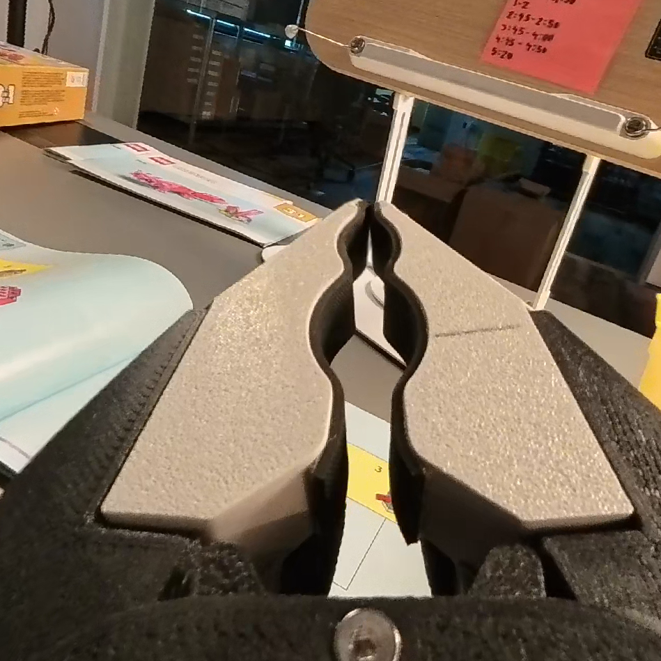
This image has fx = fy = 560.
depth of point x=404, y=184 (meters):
2.95
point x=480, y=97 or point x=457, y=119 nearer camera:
point x=480, y=97
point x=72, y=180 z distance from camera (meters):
0.47
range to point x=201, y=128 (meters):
3.95
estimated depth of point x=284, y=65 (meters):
4.29
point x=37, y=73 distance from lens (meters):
0.56
